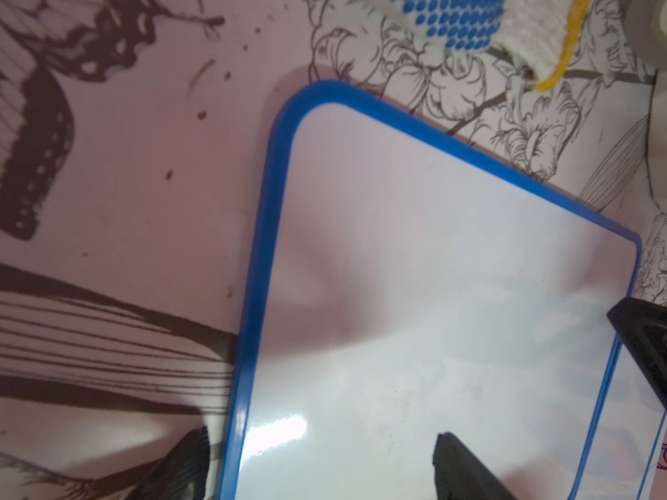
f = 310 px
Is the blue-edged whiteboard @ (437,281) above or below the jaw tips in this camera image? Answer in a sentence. In the camera image, the blue-edged whiteboard @ (437,281) is above the jaw tips.
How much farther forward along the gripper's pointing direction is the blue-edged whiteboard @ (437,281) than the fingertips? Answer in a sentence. That'd be 1.9 inches.
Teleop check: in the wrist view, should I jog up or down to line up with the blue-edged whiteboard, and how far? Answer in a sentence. Jog 1.1 inches up.
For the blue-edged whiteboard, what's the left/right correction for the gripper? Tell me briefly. Approximately 1.8 inches to the right.
